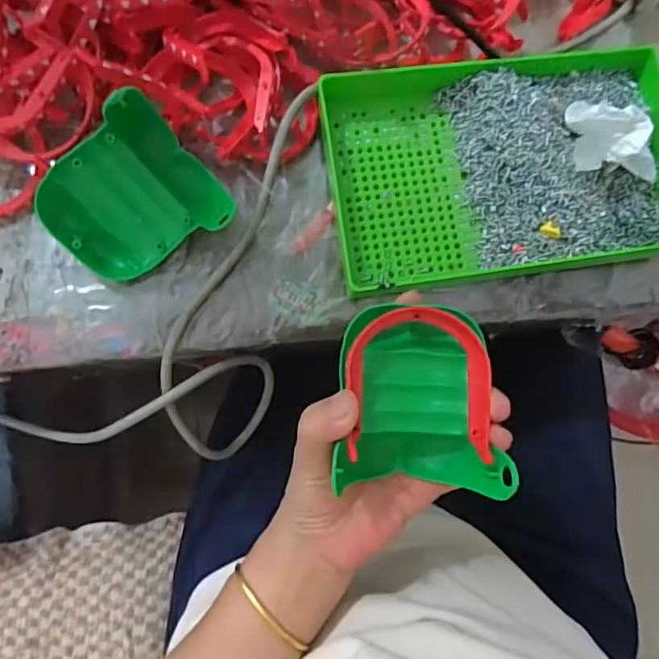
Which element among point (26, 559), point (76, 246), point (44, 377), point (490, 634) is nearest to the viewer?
point (490, 634)

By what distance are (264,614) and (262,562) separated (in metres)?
0.03

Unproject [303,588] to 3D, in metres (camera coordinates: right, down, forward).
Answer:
(-0.015, 0.147, 0.302)

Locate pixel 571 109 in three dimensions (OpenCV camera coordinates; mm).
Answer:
(169, -153, 370)

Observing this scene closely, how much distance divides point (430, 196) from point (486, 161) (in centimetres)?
4.4

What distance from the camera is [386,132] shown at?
1.236 ft

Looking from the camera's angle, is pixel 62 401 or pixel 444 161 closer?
pixel 444 161

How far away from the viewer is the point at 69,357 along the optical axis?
346 millimetres

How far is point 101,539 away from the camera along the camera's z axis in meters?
0.49

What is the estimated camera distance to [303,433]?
271 mm

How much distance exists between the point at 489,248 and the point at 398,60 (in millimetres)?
143

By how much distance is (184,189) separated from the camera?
0.35 meters

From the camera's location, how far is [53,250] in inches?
13.82

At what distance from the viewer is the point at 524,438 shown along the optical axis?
0.44 metres

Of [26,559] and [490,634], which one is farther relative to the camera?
[26,559]

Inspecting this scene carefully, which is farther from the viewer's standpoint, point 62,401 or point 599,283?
point 62,401

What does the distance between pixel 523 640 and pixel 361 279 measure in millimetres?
230

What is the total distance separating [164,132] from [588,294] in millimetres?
313

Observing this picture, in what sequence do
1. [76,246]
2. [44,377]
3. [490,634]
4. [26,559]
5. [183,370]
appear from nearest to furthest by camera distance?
[490,634]
[76,246]
[183,370]
[26,559]
[44,377]

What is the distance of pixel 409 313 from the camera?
11.11 inches

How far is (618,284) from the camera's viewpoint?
1.258 feet

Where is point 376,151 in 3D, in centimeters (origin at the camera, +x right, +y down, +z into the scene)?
(3.3, -12.5, 37.3)

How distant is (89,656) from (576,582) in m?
0.40
